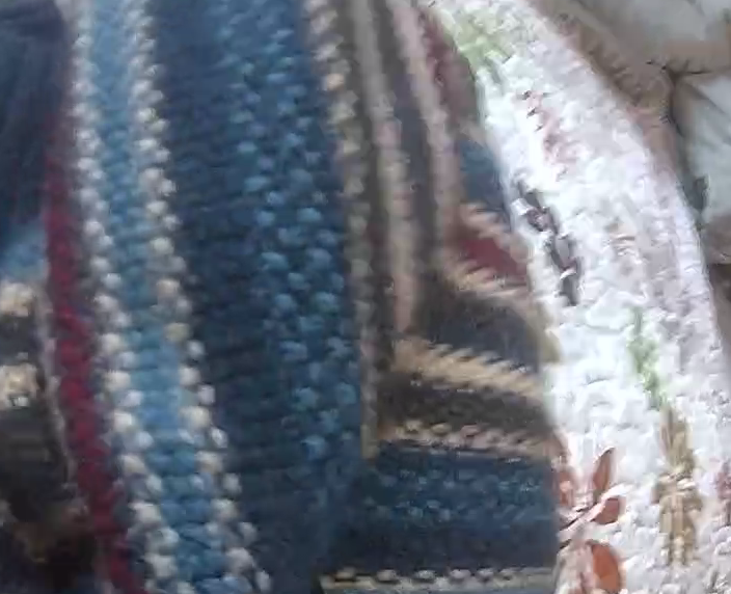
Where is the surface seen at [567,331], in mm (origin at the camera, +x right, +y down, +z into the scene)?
(125, 17, 378)

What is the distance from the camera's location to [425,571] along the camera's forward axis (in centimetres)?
12.9

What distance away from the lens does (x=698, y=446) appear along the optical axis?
1.722 ft

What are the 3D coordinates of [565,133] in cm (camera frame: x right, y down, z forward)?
(18.0, -14.4, 53.2)

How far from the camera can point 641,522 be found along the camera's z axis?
15.01 inches

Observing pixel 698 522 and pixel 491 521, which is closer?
pixel 491 521

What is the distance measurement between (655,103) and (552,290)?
1.746ft

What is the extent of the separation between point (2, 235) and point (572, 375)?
1.027 feet

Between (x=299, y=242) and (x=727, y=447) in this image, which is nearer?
(x=299, y=242)

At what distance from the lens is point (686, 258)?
0.695 metres

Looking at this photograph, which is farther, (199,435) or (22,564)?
(22,564)

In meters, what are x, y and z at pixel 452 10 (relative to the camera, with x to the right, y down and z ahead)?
(0.080, -0.226, 0.473)

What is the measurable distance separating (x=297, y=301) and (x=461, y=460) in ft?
0.212

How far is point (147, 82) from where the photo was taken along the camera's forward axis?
106 mm

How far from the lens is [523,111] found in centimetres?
47.9

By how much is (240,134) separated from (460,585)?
0.105 m

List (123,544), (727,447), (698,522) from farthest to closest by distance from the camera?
(727,447)
(698,522)
(123,544)

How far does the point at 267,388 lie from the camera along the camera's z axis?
0.310 feet

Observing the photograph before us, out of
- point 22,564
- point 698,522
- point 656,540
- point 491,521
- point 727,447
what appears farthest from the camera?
point 727,447

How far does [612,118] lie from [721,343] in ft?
0.999

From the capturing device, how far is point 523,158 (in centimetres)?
43.7

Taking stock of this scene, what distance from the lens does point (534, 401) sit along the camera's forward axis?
0.548ft
